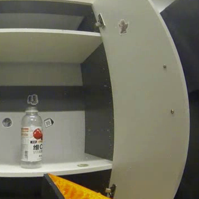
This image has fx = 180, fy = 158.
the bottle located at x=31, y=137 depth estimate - 16.6 inches
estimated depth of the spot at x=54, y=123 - 26.6 inches
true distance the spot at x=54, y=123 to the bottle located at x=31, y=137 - 10.0 inches
